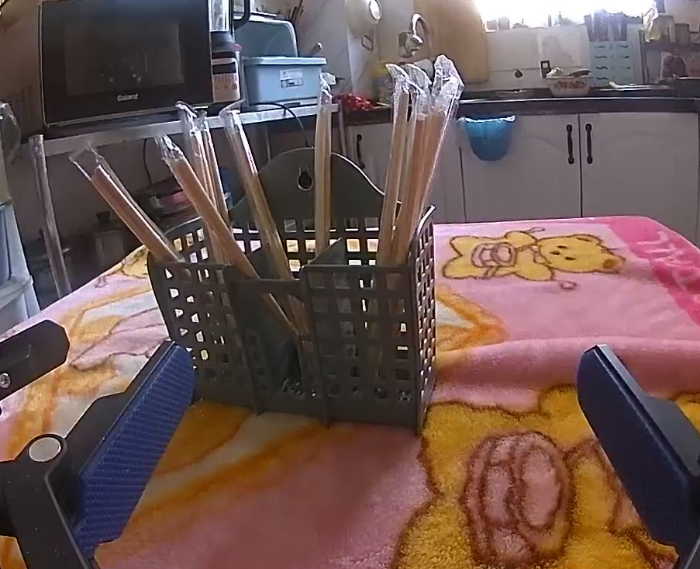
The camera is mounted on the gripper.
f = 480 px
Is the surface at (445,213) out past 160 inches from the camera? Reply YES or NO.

NO

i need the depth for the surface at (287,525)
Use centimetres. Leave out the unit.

21.6

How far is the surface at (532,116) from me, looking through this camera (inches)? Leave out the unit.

54.4

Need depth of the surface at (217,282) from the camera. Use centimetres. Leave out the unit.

28.1

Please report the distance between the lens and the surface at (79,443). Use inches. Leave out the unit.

2.9

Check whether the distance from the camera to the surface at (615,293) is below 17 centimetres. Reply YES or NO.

NO

